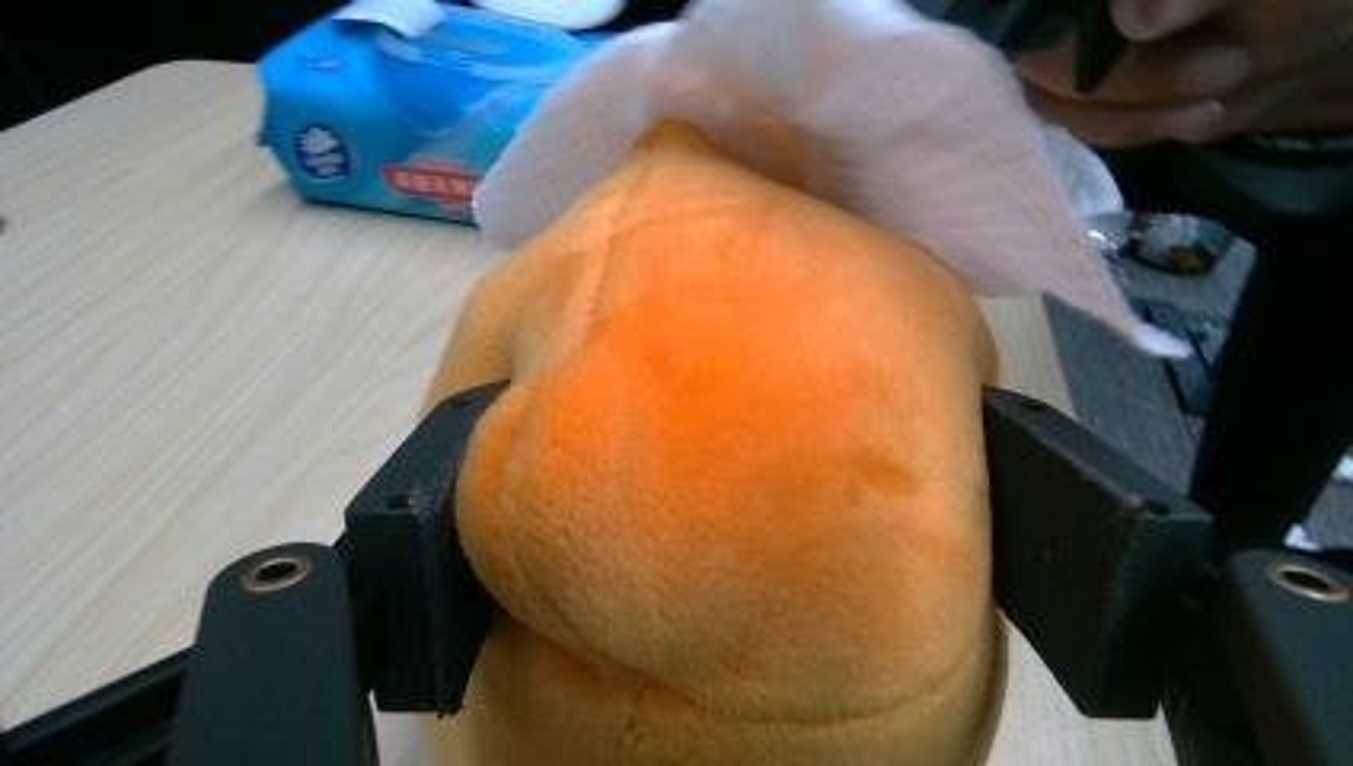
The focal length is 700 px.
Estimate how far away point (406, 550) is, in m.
0.068
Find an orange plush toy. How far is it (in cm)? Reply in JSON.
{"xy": [735, 464], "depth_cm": 7.0}
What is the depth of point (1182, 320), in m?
1.304
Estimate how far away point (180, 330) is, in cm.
28.4
